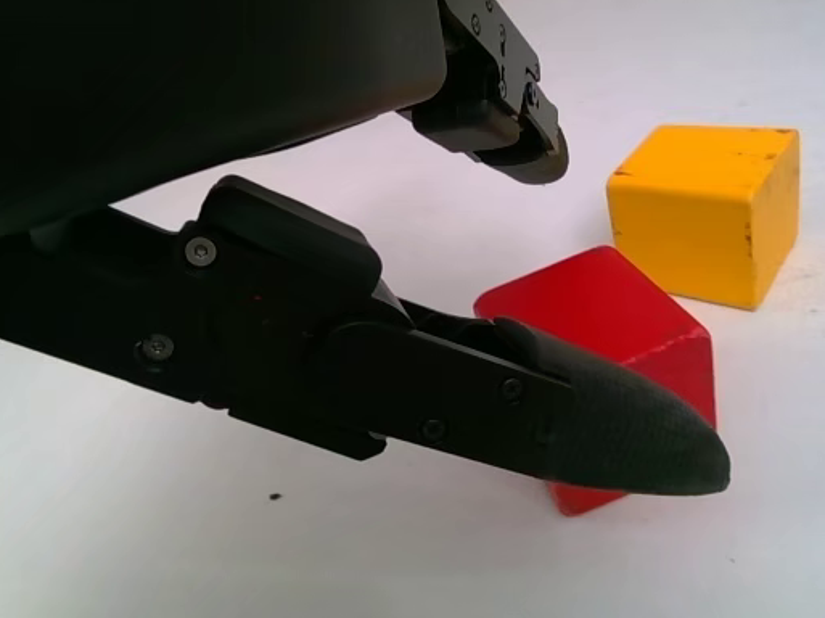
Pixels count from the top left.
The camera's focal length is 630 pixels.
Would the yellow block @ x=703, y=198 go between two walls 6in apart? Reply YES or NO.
YES
